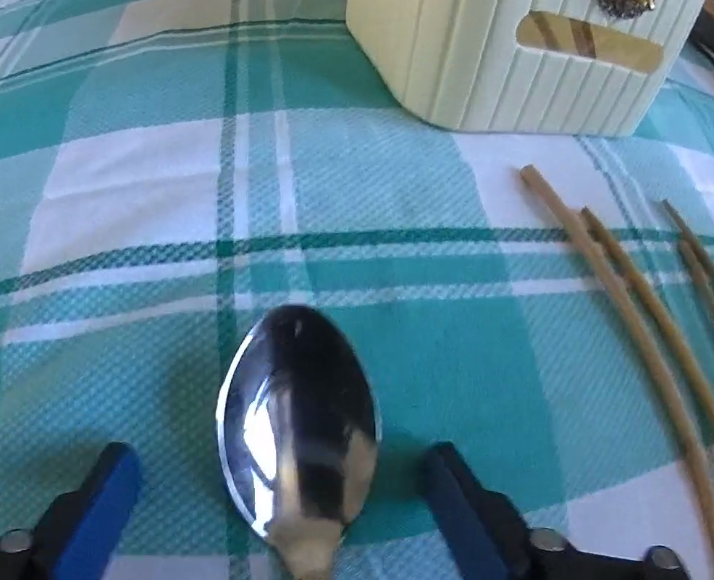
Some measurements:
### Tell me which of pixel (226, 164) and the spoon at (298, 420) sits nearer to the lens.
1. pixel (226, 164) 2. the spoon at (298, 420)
2. the spoon at (298, 420)

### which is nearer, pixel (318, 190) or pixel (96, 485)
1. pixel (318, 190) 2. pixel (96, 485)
2. pixel (96, 485)

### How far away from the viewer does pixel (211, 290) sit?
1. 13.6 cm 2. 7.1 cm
1. 13.6 cm

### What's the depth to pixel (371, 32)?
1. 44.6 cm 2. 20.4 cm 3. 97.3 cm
2. 20.4 cm

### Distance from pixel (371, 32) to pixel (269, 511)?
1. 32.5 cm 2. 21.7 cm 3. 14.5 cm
2. 21.7 cm

